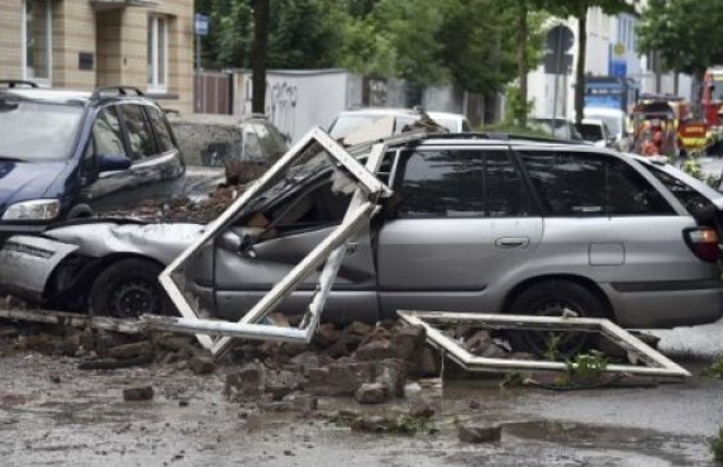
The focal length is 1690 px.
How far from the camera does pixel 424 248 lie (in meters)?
11.0

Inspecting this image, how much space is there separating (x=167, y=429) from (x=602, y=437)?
227 cm

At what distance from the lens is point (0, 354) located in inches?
436

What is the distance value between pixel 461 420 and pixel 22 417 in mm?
2387

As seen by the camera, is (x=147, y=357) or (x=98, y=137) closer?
(x=147, y=357)

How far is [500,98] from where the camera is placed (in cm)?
5848

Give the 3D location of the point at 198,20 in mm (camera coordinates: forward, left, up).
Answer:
(33428, 3227, 4202)

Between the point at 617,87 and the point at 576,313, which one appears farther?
the point at 617,87

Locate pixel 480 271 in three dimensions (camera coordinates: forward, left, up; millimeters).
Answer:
(11085, -779, -249)

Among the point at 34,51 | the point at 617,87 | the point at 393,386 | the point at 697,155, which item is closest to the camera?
the point at 393,386

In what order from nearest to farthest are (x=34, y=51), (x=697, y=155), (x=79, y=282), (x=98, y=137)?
(x=79, y=282) → (x=98, y=137) → (x=697, y=155) → (x=34, y=51)

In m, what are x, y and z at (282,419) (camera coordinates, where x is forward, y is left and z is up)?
(9.17, 0.43, -1.01)

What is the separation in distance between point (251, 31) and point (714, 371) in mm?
35623

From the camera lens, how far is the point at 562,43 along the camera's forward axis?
29.5 metres

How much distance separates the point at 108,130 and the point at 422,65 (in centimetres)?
3619

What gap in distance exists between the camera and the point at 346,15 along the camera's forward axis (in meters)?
54.1

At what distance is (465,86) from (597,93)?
15.4m

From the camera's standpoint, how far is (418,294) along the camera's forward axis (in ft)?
36.4

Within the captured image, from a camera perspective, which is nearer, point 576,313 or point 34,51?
point 576,313

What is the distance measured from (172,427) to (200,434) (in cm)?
25

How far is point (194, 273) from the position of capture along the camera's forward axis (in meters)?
11.1

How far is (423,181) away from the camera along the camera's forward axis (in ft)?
37.0

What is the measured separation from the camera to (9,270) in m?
12.0
